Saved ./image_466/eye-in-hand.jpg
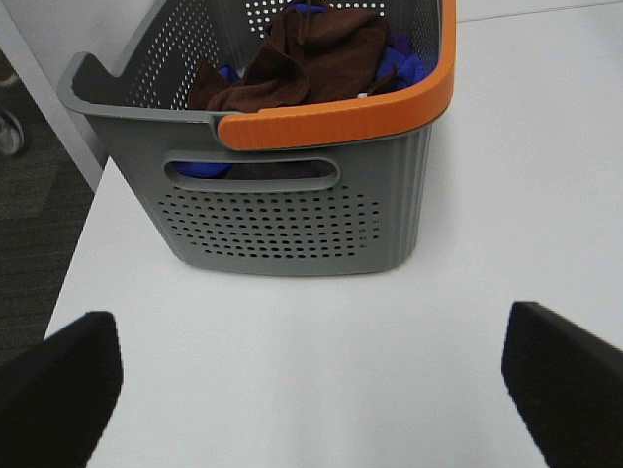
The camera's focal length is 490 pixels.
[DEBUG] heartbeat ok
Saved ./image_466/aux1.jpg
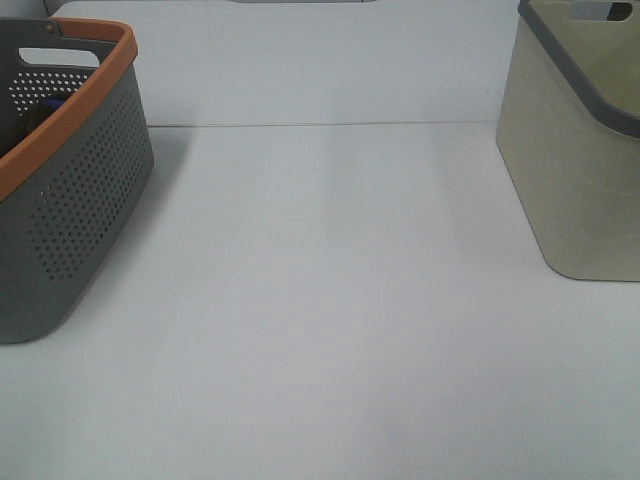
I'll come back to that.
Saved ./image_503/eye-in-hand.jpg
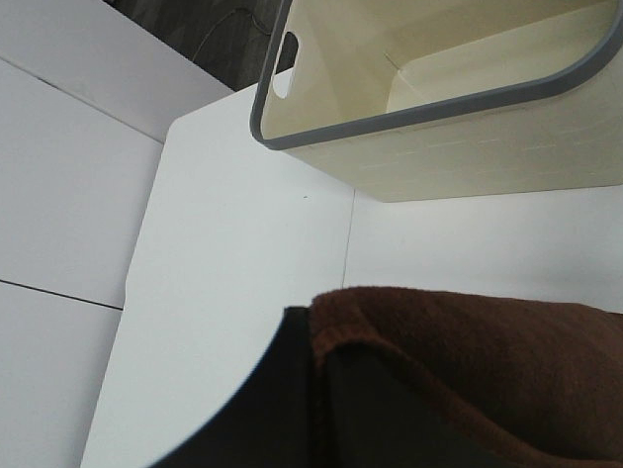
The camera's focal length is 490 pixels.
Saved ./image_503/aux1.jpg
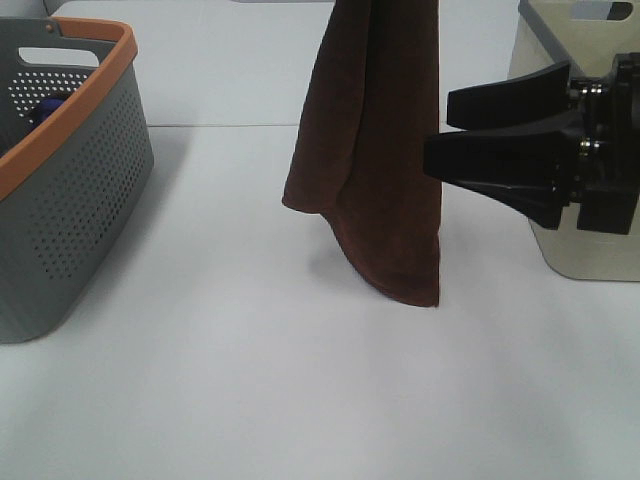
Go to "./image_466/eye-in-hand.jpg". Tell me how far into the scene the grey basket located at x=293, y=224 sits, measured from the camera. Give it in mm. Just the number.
369
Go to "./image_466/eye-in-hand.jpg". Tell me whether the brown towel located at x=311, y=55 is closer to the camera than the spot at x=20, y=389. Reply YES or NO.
NO
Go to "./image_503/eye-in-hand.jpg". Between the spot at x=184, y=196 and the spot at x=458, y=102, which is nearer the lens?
spot at x=458, y=102
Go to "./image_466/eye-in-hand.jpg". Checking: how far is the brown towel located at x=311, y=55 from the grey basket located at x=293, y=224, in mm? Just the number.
251
